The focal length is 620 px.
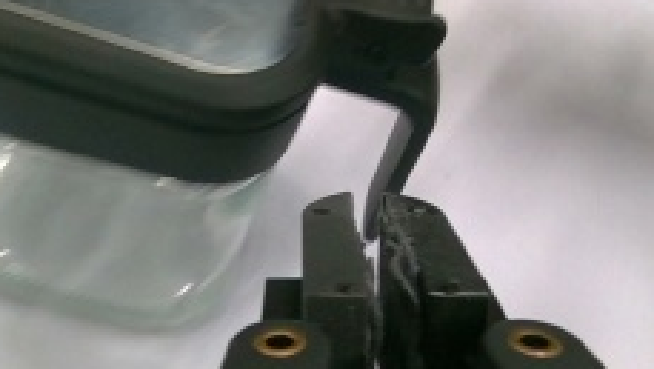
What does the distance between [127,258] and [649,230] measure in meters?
0.179

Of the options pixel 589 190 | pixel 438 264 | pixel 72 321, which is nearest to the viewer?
pixel 438 264

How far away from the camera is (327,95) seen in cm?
20.8

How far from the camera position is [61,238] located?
0.497 feet

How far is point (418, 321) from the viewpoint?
77mm

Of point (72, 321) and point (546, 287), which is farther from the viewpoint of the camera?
point (546, 287)

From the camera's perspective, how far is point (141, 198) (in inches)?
6.48

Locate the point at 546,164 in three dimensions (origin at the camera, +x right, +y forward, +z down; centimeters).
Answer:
(7.8, 22.4, -0.7)

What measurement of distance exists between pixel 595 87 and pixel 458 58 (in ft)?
0.206

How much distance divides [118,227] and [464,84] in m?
0.137

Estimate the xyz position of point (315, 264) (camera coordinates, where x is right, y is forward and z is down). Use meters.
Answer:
(-0.002, 0.086, 0.011)

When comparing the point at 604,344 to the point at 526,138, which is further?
the point at 526,138

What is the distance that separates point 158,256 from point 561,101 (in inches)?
6.64

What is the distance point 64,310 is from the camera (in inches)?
5.58

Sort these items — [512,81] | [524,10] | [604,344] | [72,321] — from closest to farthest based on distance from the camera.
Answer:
[72,321]
[604,344]
[512,81]
[524,10]

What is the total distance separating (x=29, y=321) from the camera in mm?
138

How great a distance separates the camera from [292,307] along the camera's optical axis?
89 millimetres

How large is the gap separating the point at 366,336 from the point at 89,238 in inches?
3.94

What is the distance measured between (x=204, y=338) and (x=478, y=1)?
0.188 m

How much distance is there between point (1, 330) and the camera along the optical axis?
0.135 m

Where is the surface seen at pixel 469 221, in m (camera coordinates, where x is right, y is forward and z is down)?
(0.045, 0.197, 0.012)

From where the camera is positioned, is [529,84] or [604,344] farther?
[529,84]

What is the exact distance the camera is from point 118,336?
0.142m
